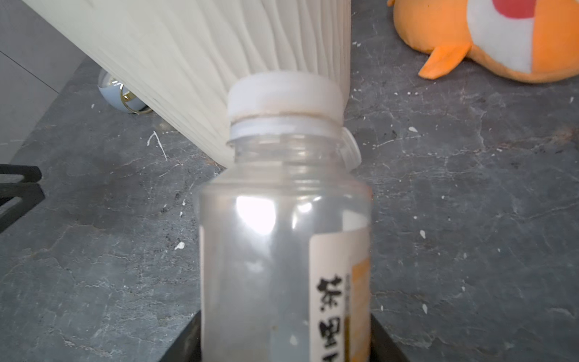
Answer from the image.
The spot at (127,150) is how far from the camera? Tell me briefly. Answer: Looks like 38.6 centimetres.
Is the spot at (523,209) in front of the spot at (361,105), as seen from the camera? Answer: Yes
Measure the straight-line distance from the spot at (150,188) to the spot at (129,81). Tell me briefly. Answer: Around 19.6 centimetres.
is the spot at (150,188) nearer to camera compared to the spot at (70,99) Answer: Yes
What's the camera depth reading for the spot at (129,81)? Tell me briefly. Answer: 17.5 centimetres or so.
